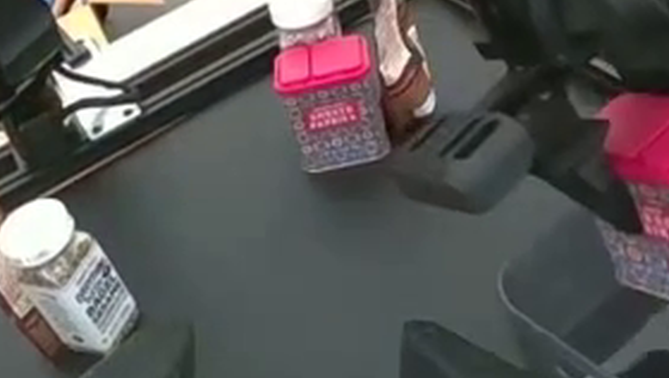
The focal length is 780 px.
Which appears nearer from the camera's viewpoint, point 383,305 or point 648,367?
point 648,367

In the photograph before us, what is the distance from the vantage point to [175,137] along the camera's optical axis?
654mm

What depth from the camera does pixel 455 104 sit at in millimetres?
603

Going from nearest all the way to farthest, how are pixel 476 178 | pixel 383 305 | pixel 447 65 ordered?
pixel 476 178 < pixel 383 305 < pixel 447 65

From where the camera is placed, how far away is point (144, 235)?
22.60 inches

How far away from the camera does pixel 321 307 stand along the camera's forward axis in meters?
0.49

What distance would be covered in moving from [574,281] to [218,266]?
0.23m

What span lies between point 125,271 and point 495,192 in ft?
1.11

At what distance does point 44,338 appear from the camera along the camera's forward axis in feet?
1.59

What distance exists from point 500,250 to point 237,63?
0.31m

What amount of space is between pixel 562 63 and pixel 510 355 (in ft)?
0.62

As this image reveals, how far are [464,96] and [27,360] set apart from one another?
37.3cm

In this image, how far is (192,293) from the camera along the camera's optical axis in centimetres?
52.1

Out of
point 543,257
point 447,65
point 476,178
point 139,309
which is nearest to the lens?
point 476,178

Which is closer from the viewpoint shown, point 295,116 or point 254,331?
point 254,331

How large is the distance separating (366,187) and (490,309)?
137 mm

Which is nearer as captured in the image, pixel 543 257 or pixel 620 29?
pixel 620 29

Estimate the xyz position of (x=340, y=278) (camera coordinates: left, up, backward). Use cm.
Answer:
(-0.2, -5.8, -50.3)

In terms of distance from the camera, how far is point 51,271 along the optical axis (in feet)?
1.44

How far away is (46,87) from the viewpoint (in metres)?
0.61

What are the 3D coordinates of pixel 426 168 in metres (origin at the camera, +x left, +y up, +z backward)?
(-0.034, 0.008, -0.301)

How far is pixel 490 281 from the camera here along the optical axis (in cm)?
47.7

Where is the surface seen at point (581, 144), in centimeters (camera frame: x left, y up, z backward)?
(-9.6, 1.7, -32.0)
